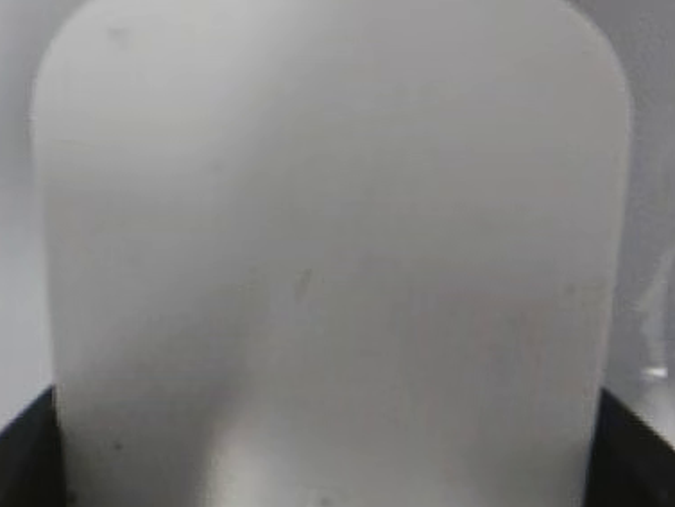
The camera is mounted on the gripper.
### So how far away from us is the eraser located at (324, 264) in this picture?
9.2 cm

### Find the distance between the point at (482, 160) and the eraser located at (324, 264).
1.9 cm

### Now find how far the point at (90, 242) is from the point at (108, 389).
1.7 cm

